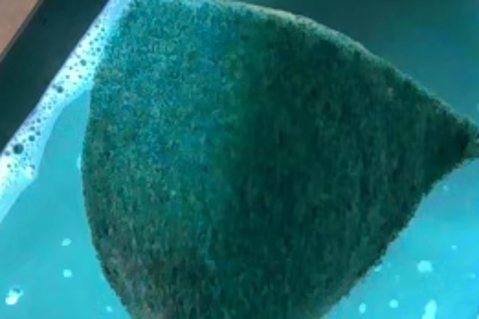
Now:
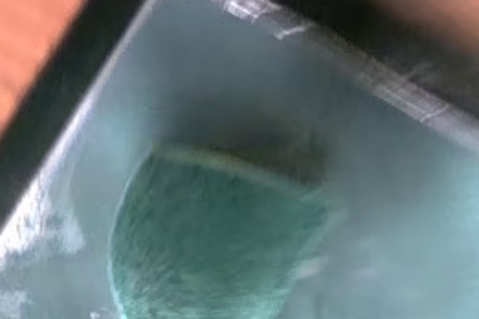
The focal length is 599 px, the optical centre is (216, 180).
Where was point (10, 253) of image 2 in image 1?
[64, 93]
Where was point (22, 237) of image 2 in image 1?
[77, 77]
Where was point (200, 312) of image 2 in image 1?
hidden
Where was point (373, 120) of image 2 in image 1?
out of view
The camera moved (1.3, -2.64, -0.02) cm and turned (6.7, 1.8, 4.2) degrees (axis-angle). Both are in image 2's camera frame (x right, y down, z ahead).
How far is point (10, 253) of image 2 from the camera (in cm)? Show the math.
Same point in image 1: (64, 93)
Lens distortion: small
Without the rotation = (64, 93) rotated by (-6.7, -1.8, -4.2) degrees = (42, 175)
Shift in y = 175 − 253 = -78 px
Pixels from centre = 175 − 180 = -5 px
Depth = (focal length × move down − pixels from centre × move ahead) / shift = (599 × (-2.64) − (-5) × (-0.02)) / (-78) = (-1581.36 − 0.1) / (-78) = -1581.46 / (-78) = 20.3 cm
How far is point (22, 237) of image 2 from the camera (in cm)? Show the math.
Same point in image 1: (77, 77)
Lens distortion: small
Without the rotation = (77, 77) rotated by (-6.7, -1.8, -4.2) degrees = (54, 158)
Shift in y = 158 − 237 = -79 px
Pixels from centre = 158 − 180 = -22 px
Depth = (focal length × move down − pixels from centre × move ahead) / shift = (599 × (-2.64) − (-22) × (-0.02)) / (-79) = (-1581.36 − 0.44) / (-79) = -1581.8 / (-79) = 20.0 cm
